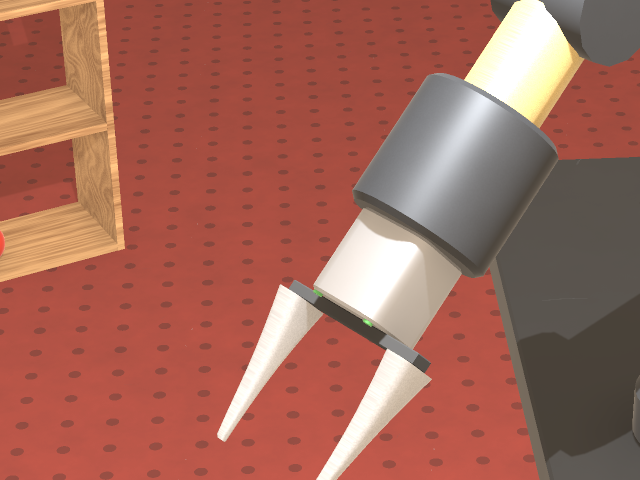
the spot at pixel (x=234, y=89) vs the spot at pixel (x=245, y=380) nearer camera - The spot at pixel (x=245, y=380)
viewer distance to the spot at pixel (x=249, y=20) - 3.45 meters
the spot at pixel (x=59, y=205) / the spot at pixel (x=245, y=380) distance - 1.98 meters
the spot at pixel (x=145, y=283) / the spot at pixel (x=249, y=20) distance - 0.99 meters
the spot at pixel (x=145, y=283) z-depth - 2.60 meters
the spot at pixel (x=634, y=108) camera depth - 3.07 meters
